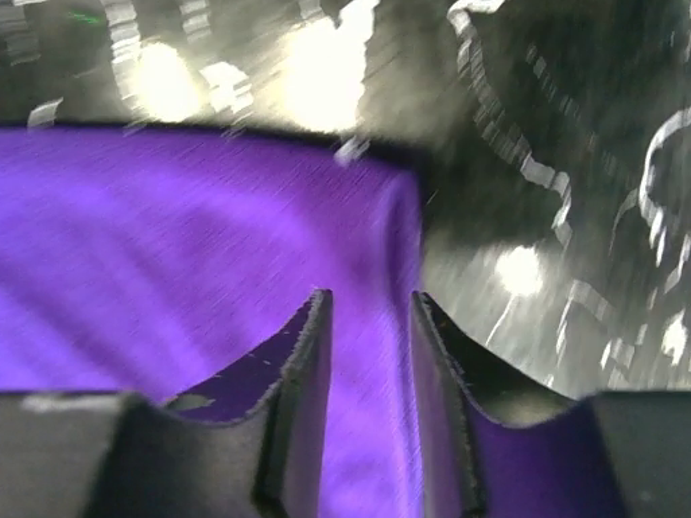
Counting only the direction the gripper points, the purple towel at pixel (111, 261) is ahead of the jaw tips by 3.9 centimeters.
Relative to the jaws, the side-to-side position of the purple towel is 9.8 centimeters left.
